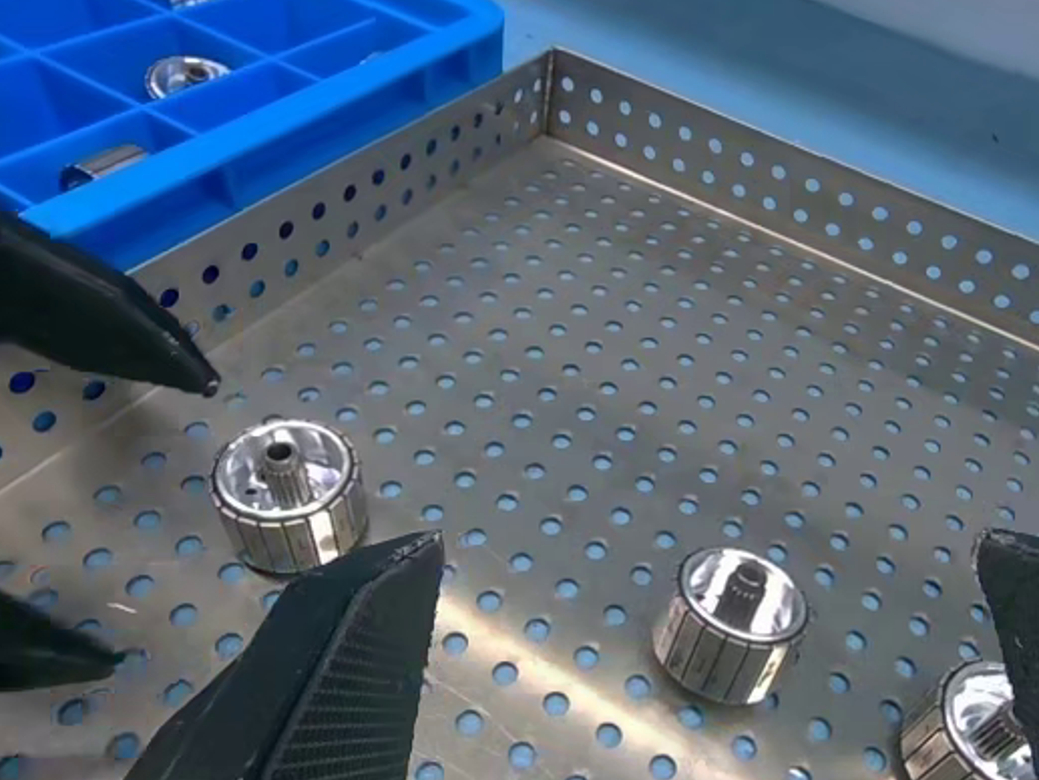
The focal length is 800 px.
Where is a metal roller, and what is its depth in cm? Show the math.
Location: (288, 493)
Edges: (224, 519), (358, 469)
Apparent span = sqrt((358 - 224)^2 + (519 - 469)^2) = 143 px
True span ≈ 3.7 cm
Depth = focal length * true span / apparent span = 800 * 3.7 / 143 = 20.7 cm
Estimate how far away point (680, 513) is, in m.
0.267
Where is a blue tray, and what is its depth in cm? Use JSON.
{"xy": [300, 101], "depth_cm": 30.0}
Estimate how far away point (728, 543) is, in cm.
26.2
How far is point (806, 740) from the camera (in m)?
0.218
